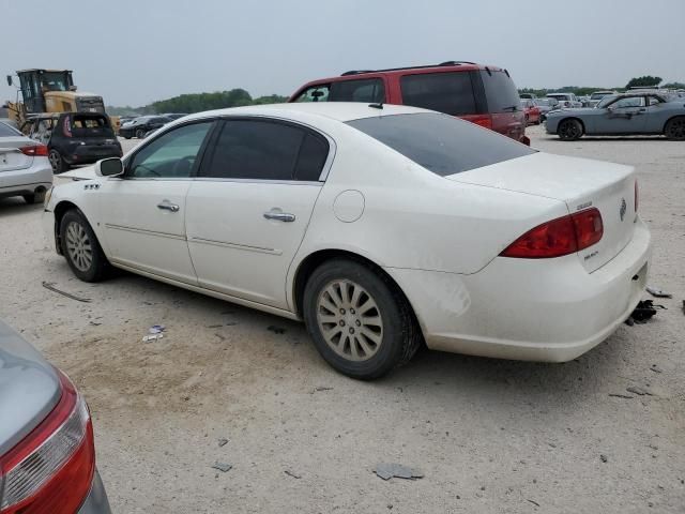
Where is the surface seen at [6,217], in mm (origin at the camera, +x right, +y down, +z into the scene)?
(-5087, -592, 8812)

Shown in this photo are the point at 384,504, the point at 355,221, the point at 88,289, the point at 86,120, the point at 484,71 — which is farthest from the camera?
the point at 86,120

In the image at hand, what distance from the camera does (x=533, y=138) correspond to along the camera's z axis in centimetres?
2106

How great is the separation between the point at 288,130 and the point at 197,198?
0.81 metres

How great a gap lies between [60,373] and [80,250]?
3816mm

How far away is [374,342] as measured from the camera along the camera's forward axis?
3188mm

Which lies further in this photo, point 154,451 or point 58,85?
point 58,85

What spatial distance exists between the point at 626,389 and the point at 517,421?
0.69 m

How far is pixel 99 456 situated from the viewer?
274 centimetres

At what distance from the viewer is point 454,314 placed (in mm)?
2859

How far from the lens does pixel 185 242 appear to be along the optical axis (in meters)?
4.03

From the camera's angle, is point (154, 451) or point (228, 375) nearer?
point (154, 451)

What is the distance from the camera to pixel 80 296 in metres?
4.93

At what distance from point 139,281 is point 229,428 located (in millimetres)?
2739

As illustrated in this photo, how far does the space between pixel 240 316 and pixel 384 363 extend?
158cm

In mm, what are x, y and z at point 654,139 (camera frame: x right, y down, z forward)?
(9469, -3557, 17641)

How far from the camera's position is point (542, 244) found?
2.62 m

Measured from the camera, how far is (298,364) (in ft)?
11.7

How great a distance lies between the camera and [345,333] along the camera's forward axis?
10.8ft

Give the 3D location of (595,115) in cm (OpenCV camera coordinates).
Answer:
(786, -440, 1805)

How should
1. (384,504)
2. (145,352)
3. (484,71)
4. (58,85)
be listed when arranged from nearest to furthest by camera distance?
1. (384,504)
2. (145,352)
3. (484,71)
4. (58,85)

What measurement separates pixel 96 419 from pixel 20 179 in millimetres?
6998
